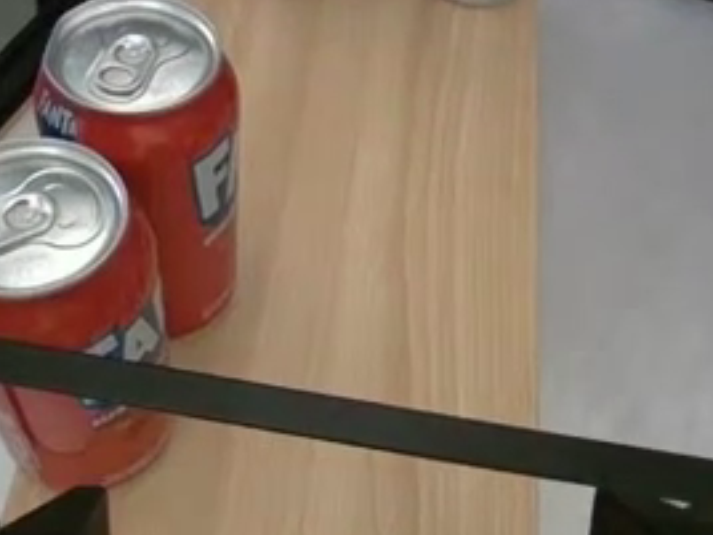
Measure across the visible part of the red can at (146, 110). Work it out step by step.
Real span ≈ 10.0 cm
Edges: (80, 5), (236, 253)
Span in the image = √((236 - 80)² + (253 - 5)²) = 293 px
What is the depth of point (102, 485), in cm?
31.0
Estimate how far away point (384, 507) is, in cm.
31.9
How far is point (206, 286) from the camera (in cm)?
32.2
